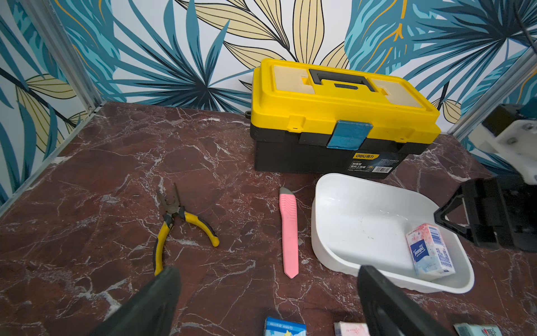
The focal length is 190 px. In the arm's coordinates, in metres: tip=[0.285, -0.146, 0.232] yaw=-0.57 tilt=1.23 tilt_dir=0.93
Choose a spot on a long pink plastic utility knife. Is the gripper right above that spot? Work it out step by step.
Long pink plastic utility knife: pixel (288, 200)
Spot straight below the gripper: (237, 325)
Gap right in the picture: about 0.080 m
Gap up in the picture: about 0.185 m
Picture right, in the arm's axes = (cos(yaw), sin(yaw)) = (cos(-0.57), sin(-0.57)) = (0.842, -0.540)
Picture up, in the arm's axes = (-sin(yaw), cos(yaw)) = (0.540, 0.842)
Move = gap right * picture right + gap up * picture up = 0.080 * (0.842, -0.540) + 0.185 * (0.540, 0.842) = (0.167, 0.113) m
Target = tip + move = (0.285, -0.146) + (0.167, 0.113) = (0.452, -0.033) m
Length of the move = sqrt(0.167^2 + 0.113^2) = 0.202 m
Lined up (within 0.02 m)? 0.202 >= 0.02, so no
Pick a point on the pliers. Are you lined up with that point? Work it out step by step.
Pliers: pixel (174, 209)
Spot straight below the gripper: (237, 325)
Gap right in the picture: about -0.128 m
Gap up in the picture: about 0.150 m
Picture right, in the arm's axes = (cos(yaw), sin(yaw)) = (cos(-0.57), sin(-0.57)) = (0.842, -0.540)
Picture up, in the arm's axes = (-sin(yaw), cos(yaw)) = (0.540, 0.842)
Move = gap right * picture right + gap up * picture up = -0.128 * (0.842, -0.540) + 0.150 * (0.540, 0.842) = (-0.027, 0.195) m
Target = tip + move = (0.285, -0.146) + (-0.027, 0.195) = (0.258, 0.049) m
Length of the move = sqrt((-0.027)^2 + 0.195^2) = 0.197 m
Lined up (within 0.02 m)? 0.197 >= 0.02, so no
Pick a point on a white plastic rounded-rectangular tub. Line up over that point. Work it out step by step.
White plastic rounded-rectangular tub: pixel (364, 214)
Spot straight below the gripper: (237, 325)
Gap right in the picture: about 0.246 m
Gap up in the picture: about 0.174 m
Picture right, in the arm's axes = (cos(yaw), sin(yaw)) = (cos(-0.57), sin(-0.57)) = (0.842, -0.540)
Picture up, in the arm's axes = (-sin(yaw), cos(yaw)) = (0.540, 0.842)
Move = gap right * picture right + gap up * picture up = 0.246 * (0.842, -0.540) + 0.174 * (0.540, 0.842) = (0.301, 0.014) m
Target = tip + move = (0.285, -0.146) + (0.301, 0.014) = (0.586, -0.132) m
Length of the move = sqrt(0.301^2 + 0.014^2) = 0.301 m
Already lined up (within 0.02 m)? 0.301 >= 0.02, so no
